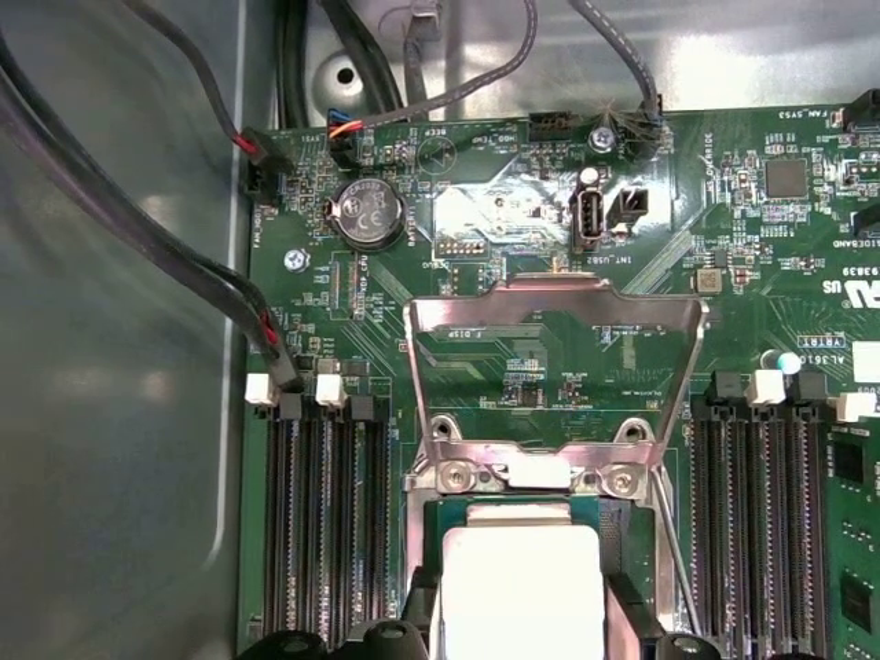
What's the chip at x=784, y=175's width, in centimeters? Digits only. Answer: 1.1
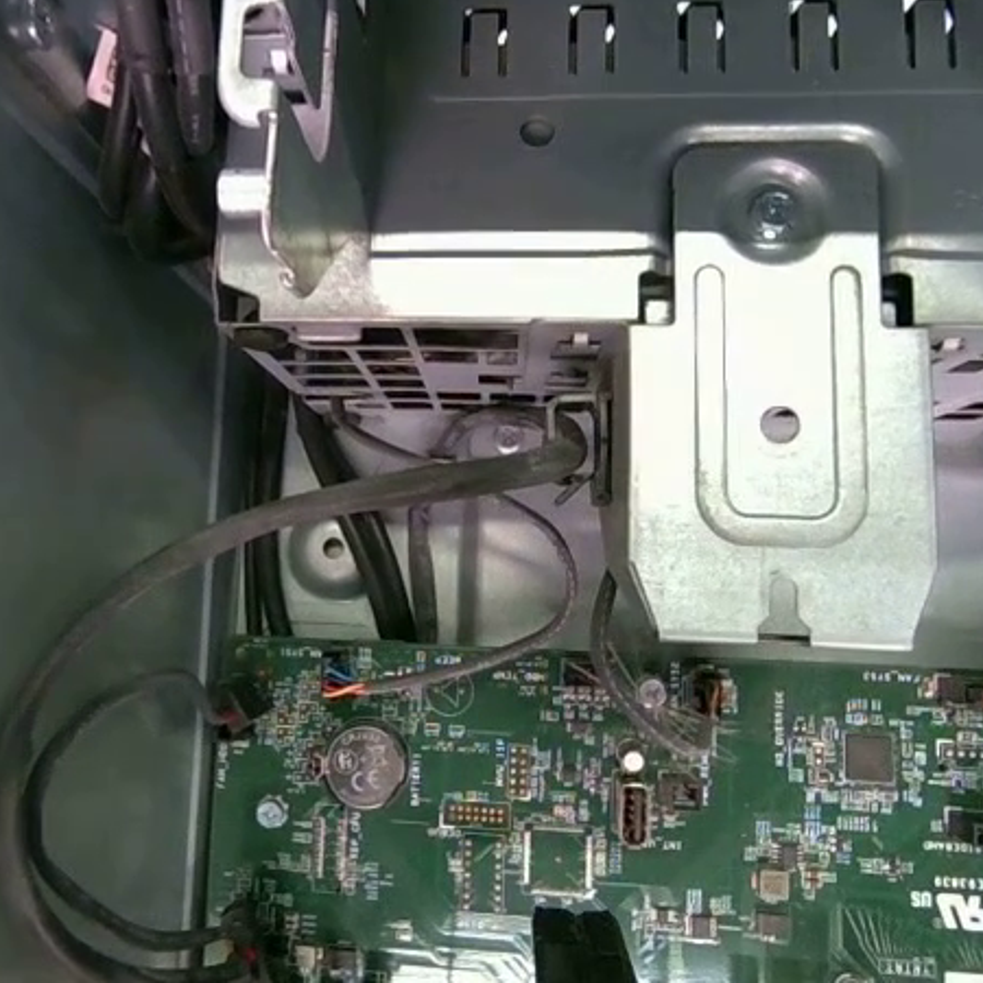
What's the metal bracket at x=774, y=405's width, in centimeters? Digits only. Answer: 4.7
